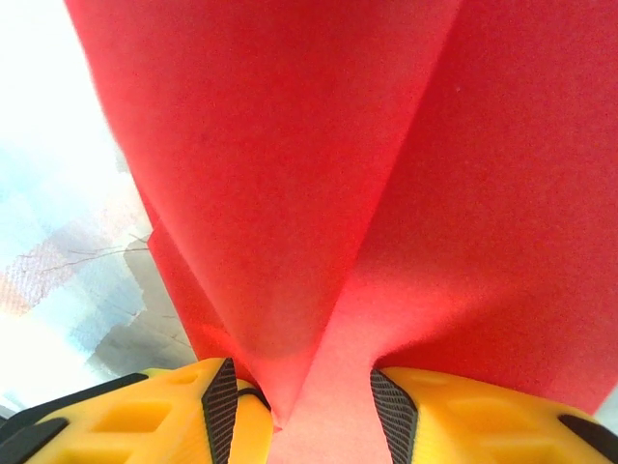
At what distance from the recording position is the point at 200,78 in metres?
0.057

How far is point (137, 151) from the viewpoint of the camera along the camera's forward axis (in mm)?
70

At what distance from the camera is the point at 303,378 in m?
0.094

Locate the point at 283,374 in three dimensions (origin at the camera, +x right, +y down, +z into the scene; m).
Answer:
(-0.005, 0.035, 0.095)

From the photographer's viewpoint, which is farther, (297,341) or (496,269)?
(297,341)

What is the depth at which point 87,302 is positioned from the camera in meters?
0.117

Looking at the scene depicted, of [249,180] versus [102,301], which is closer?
[249,180]

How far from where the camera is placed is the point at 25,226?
10.1cm

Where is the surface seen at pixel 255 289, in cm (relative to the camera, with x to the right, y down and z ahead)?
(-1.0, 1.2, 8.0)

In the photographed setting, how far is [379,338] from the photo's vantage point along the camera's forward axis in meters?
0.077

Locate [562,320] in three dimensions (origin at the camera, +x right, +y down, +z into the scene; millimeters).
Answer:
(42, 14, 62)

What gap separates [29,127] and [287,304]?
0.063 m

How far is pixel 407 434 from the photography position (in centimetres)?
7.3

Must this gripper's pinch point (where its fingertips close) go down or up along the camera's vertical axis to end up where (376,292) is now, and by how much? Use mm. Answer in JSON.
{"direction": "up", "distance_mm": 24}

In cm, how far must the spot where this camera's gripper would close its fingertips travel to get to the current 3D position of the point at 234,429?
2.6

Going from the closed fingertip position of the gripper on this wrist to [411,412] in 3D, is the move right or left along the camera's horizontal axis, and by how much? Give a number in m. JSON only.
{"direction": "right", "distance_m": 0.019}

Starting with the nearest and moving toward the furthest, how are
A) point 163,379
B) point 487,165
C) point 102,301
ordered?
point 487,165
point 163,379
point 102,301

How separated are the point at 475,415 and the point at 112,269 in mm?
89

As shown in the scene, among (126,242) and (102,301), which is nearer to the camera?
(126,242)

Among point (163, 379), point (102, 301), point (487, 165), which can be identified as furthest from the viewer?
point (102, 301)

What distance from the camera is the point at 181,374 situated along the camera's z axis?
8.0 centimetres

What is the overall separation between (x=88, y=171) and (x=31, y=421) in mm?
78

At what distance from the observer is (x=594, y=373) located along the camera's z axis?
6.5 cm

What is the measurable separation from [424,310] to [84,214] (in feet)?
0.253

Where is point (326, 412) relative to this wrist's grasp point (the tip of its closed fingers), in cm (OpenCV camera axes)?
(0.4, 1.2, 0.7)

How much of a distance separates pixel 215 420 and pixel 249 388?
27 mm
